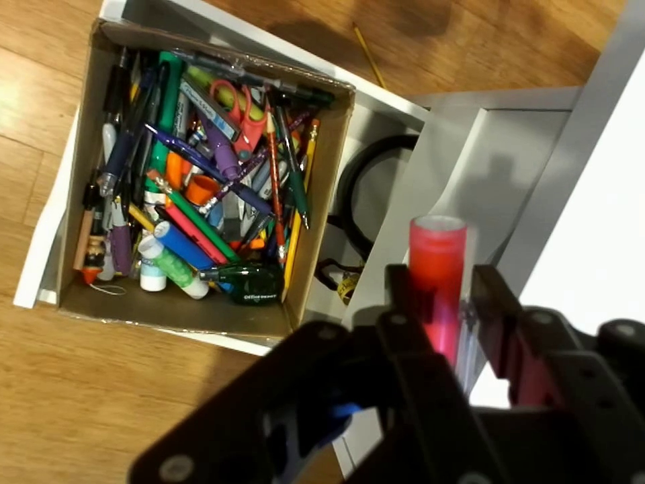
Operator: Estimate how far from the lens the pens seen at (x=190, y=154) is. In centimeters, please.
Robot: Its depth is about 43.6 cm.
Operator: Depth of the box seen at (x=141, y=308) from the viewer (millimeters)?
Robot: I'd say 457 mm.
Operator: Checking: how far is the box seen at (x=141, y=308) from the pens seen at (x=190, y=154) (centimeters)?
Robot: About 14.6 cm, straight-line.
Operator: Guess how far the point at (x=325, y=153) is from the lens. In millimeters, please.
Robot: 445 mm, roughly.
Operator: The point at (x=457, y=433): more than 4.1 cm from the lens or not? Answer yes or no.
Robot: yes
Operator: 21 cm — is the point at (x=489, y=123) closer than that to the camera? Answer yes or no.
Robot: no
